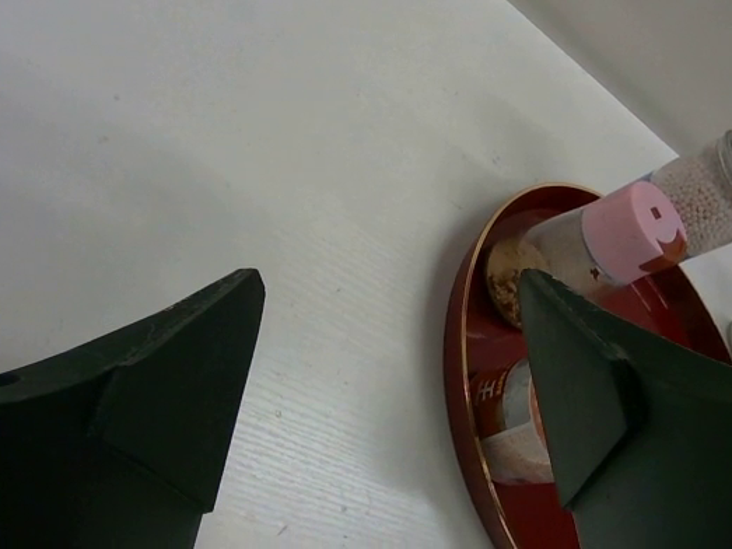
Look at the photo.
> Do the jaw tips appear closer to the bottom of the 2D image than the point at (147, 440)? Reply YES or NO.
NO
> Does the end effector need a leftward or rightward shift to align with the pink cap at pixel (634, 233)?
right
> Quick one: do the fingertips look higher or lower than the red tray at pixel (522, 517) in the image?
higher
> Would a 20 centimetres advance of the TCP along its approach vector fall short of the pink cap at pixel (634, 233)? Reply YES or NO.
NO
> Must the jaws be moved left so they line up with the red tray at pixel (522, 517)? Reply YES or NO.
NO
